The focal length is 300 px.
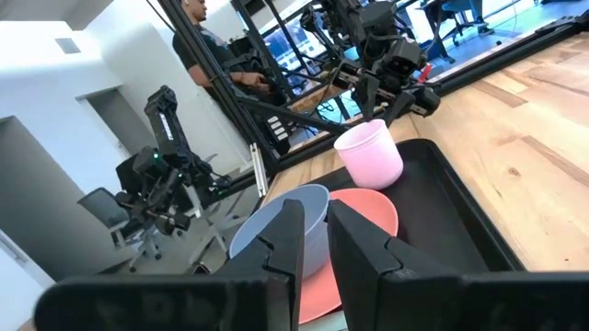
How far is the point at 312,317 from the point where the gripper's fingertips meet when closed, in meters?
0.247

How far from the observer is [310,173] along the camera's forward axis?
706 mm

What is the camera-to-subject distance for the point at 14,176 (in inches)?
124.43

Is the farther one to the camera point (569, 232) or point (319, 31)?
point (319, 31)

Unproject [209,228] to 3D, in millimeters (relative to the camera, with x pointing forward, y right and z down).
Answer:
(3223, -903, 683)

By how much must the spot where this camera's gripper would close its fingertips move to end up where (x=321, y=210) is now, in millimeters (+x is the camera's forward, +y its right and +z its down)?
(297, 28, 42)

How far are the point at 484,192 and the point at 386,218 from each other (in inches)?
4.59

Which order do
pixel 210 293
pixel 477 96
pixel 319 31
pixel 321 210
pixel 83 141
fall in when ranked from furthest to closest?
pixel 83 141 > pixel 319 31 > pixel 477 96 > pixel 321 210 > pixel 210 293

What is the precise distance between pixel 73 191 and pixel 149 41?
2070 millimetres

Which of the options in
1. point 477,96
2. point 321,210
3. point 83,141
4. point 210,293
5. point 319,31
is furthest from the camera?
point 83,141

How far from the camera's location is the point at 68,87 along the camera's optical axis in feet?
12.355

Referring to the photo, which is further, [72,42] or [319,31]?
[72,42]

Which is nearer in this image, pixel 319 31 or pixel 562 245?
pixel 562 245

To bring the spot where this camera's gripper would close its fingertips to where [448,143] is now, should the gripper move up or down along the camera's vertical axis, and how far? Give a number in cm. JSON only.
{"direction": "up", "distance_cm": 5.3}

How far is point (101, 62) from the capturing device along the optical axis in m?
4.332

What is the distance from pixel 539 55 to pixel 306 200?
22.18 inches

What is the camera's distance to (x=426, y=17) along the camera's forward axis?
12.632ft

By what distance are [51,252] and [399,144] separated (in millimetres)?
4185

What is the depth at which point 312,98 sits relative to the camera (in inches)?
71.01

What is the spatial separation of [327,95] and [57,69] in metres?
3.801

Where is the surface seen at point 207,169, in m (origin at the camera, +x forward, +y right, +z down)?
(0.926, -0.265, 0.014)

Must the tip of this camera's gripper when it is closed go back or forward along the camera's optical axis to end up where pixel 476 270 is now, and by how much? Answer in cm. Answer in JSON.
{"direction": "forward", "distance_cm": 15.7}

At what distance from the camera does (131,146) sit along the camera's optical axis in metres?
4.275

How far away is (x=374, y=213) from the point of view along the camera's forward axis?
41.0 cm

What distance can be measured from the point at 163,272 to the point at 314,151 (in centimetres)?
272.6

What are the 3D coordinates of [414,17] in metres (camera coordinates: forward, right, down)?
(3.893, 1.584, -1.924)

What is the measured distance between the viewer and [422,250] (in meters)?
0.322
